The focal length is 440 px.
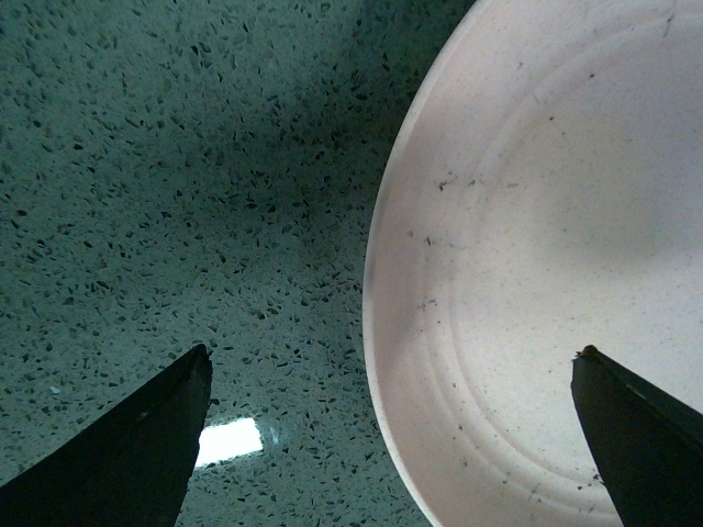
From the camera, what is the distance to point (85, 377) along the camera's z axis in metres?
0.131

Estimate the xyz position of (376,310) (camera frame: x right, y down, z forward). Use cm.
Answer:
(0.6, 1.0, 11.1)

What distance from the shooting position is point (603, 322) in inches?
5.60

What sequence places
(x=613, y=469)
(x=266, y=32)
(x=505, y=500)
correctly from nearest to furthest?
1. (x=613, y=469)
2. (x=266, y=32)
3. (x=505, y=500)

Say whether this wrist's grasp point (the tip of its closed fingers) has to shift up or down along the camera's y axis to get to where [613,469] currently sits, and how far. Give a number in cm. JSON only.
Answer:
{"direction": "down", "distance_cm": 1.9}

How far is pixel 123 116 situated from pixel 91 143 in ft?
0.038

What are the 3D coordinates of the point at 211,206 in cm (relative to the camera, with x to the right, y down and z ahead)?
(-4.0, -1.8, 12.6)

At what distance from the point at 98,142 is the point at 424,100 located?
8.9 cm

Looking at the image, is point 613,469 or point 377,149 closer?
point 613,469

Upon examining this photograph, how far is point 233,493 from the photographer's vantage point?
142mm

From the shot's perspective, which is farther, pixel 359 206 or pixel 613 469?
pixel 359 206

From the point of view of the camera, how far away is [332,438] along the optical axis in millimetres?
143

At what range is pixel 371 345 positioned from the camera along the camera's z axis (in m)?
0.110

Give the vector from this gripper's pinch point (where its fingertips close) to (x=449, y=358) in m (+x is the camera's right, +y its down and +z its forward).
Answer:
(0.022, 0.006, 0.035)

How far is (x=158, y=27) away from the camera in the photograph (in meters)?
0.117

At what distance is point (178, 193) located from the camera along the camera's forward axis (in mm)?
124

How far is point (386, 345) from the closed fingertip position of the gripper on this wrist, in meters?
0.015

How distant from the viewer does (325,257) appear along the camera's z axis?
0.433ft

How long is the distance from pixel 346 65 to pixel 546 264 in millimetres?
85

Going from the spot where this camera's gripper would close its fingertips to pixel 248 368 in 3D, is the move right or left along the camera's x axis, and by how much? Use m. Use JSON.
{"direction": "left", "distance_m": 0.041}

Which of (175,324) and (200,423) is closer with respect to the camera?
(200,423)

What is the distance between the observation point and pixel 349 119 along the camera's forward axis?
12.6cm

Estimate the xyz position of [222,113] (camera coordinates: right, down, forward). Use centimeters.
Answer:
(-3.6, -4.4, 12.2)

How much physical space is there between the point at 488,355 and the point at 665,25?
0.111m

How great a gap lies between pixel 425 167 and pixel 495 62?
3.3 cm

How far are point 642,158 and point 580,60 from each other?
36mm

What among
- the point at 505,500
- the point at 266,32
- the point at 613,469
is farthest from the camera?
the point at 505,500
